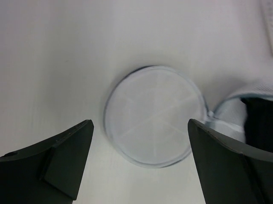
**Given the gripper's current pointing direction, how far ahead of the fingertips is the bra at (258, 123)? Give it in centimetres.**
Something like 5.3 cm.

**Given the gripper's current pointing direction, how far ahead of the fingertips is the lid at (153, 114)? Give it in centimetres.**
Something like 8.2 cm.

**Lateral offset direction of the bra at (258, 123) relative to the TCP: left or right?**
I'd say right.

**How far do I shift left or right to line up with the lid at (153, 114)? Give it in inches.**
It comes to 0.9 in to the right.

